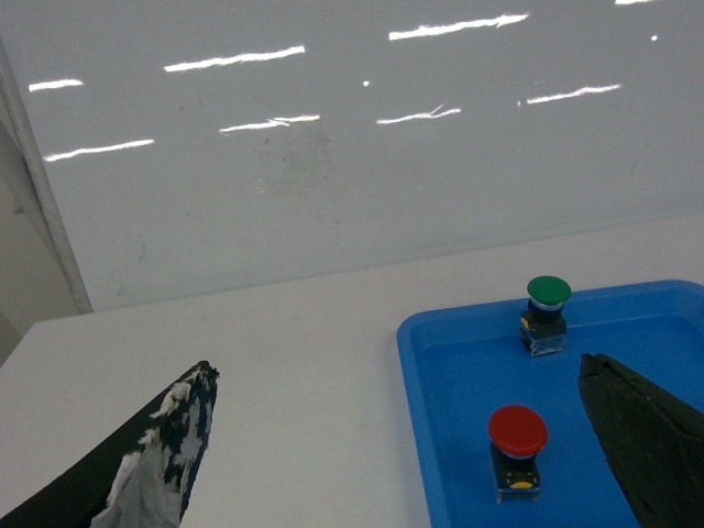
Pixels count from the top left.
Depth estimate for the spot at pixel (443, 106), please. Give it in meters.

It's roughly 0.569 meters from the lens.

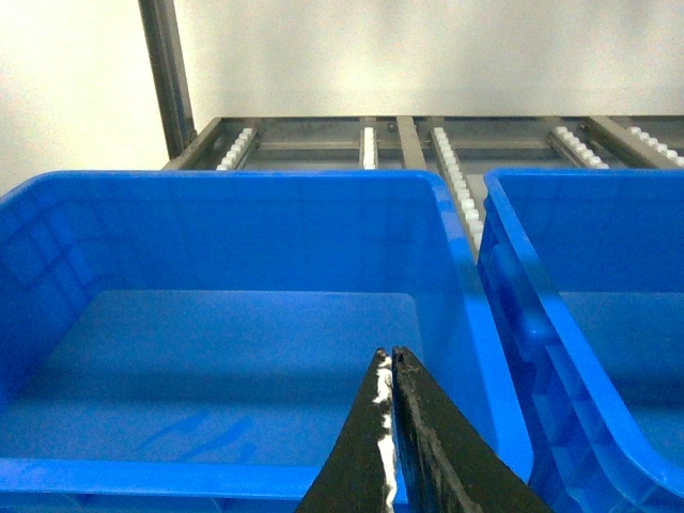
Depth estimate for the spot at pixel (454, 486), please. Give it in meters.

It's roughly 0.063 meters from the lens.

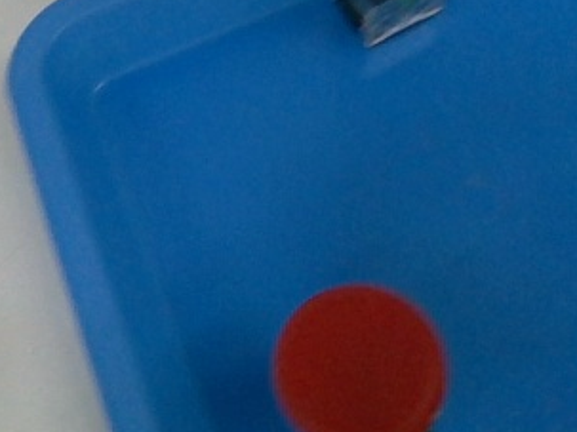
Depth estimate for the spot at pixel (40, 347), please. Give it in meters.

It's roughly 0.255 meters from the lens.

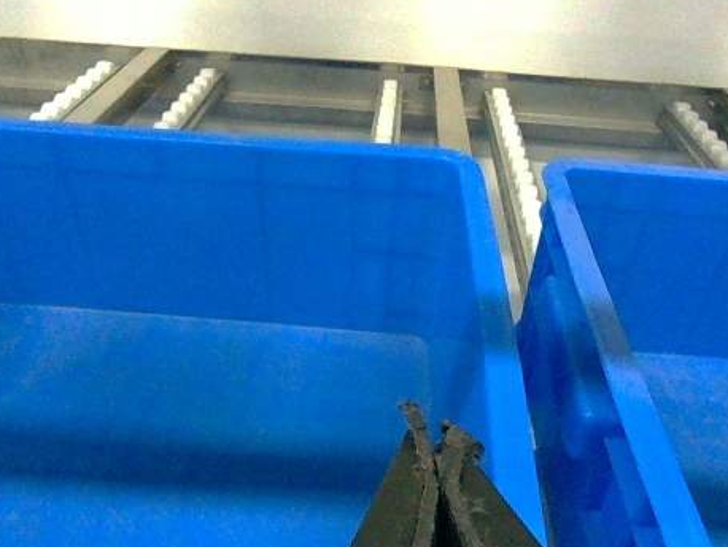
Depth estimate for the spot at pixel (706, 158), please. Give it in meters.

It's roughly 0.882 meters from the lens.

